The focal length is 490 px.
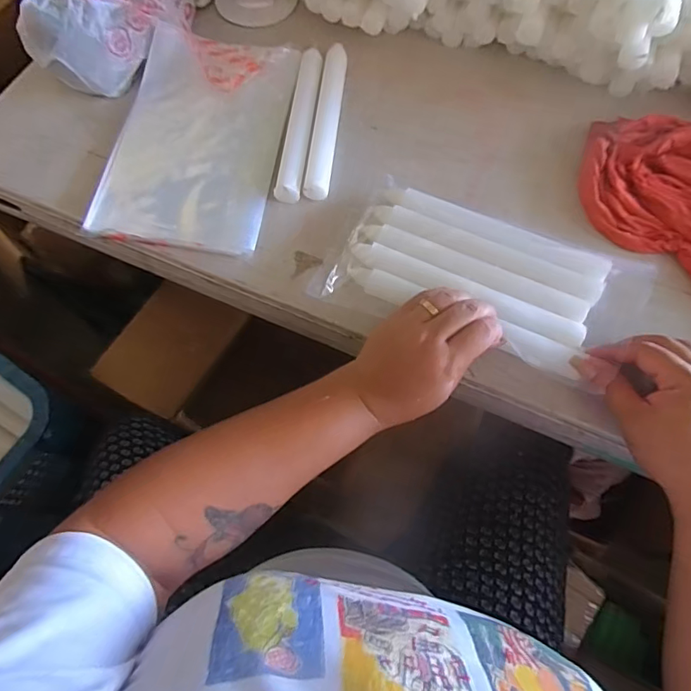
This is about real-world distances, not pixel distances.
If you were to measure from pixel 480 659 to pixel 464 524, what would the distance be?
28.4 cm

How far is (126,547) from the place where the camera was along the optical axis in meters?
0.297

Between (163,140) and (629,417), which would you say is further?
(163,140)

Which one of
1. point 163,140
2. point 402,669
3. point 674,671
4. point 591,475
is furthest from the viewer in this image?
point 591,475

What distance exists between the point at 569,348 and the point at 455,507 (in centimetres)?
24.1

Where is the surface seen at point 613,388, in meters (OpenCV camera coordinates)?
(0.193, 0.031, 0.350)

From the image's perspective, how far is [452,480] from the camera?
558 millimetres

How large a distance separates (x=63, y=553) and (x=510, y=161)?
488 millimetres

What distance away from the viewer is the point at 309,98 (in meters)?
0.496

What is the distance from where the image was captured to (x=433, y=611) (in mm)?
271

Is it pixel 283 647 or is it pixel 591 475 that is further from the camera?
pixel 591 475

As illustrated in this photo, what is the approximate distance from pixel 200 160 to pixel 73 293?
0.590m

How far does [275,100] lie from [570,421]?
417 millimetres

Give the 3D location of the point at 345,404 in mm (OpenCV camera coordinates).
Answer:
(0, 42, 352)

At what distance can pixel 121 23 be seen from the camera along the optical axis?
1.609 feet

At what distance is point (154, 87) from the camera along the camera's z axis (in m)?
0.515

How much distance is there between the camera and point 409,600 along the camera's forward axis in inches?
11.15

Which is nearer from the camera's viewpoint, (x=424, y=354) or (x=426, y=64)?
(x=424, y=354)

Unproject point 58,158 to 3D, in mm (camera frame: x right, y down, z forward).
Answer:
(-289, -188, 489)

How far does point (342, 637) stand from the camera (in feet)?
0.757

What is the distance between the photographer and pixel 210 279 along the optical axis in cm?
44.4

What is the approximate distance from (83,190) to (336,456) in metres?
0.366

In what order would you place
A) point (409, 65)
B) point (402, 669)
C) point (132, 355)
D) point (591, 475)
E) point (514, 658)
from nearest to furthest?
point (402, 669), point (514, 658), point (409, 65), point (132, 355), point (591, 475)
